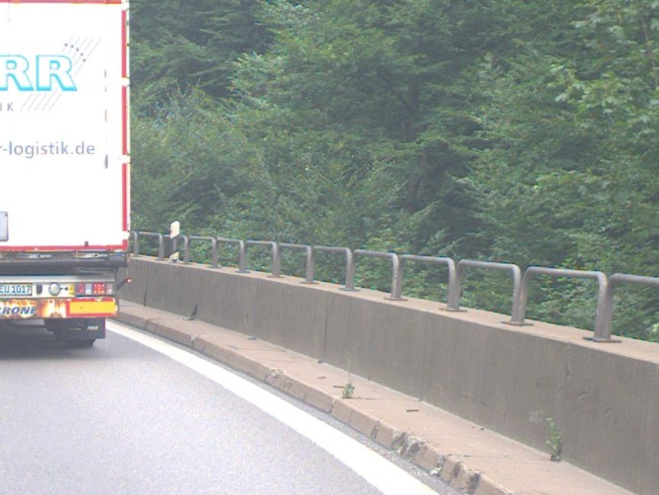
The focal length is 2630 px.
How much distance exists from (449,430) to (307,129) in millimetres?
39093

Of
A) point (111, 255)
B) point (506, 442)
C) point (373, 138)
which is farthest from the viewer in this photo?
point (373, 138)

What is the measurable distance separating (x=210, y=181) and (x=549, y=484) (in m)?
55.0

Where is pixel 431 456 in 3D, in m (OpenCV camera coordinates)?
(0.63, 1.28, 16.37)

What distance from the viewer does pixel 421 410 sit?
1900cm

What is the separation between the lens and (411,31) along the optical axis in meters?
59.8

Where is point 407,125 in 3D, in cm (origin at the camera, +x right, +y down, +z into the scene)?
(174, -269, 5858)

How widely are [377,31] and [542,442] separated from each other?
4233cm

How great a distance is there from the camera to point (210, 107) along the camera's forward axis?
2863 inches

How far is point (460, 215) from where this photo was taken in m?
67.4

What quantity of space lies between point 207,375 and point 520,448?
887 centimetres

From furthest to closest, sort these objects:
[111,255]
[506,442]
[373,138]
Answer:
[373,138] → [111,255] → [506,442]

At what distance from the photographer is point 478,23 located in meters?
66.6

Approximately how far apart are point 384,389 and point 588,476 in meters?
6.75

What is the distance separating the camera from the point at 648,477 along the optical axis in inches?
545

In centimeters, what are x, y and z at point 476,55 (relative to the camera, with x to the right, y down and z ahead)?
(333, -430, 5991)

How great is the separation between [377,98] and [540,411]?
4627 cm

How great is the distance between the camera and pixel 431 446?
54.5 ft

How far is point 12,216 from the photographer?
88.1ft

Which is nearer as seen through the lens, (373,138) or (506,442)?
(506,442)

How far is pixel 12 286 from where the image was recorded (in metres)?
27.0
